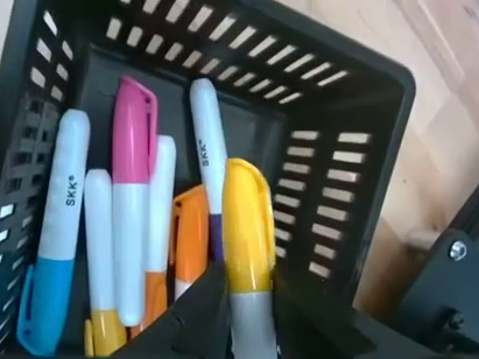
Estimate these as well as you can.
In image space, the end effector points at the yellow-capped marker seen at (247, 204) after moving up.
